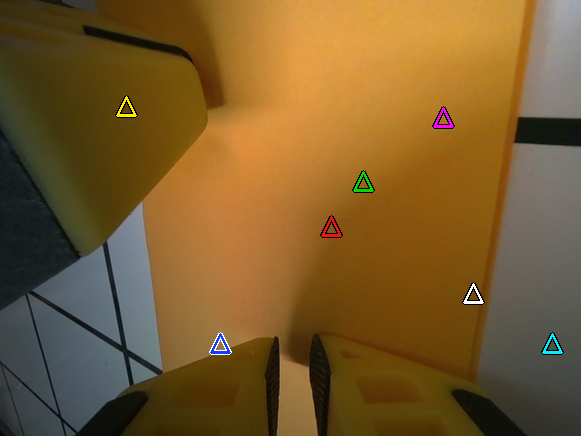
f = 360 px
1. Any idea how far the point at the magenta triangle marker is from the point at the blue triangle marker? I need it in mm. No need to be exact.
93 mm
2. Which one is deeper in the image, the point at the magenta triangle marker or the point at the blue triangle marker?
The point at the blue triangle marker
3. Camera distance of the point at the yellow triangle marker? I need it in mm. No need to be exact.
62 mm
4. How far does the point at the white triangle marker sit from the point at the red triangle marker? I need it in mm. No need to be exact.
31 mm
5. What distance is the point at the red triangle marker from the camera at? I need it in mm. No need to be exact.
80 mm
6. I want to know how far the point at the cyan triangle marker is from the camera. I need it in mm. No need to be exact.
62 mm
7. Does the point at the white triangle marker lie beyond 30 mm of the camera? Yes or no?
Yes
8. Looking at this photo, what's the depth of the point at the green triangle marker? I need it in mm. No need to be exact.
73 mm
